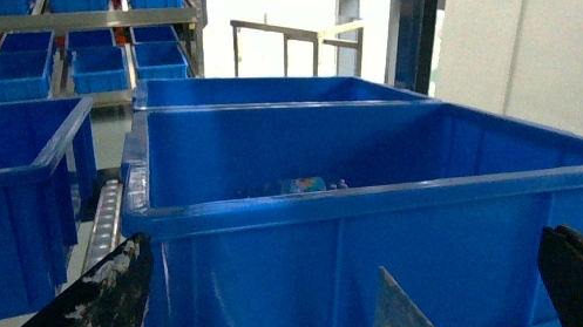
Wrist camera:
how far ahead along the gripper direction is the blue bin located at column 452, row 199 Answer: 0.20 m
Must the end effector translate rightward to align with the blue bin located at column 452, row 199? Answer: yep
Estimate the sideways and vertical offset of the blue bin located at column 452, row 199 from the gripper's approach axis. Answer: right 0.10 m and down 0.15 m
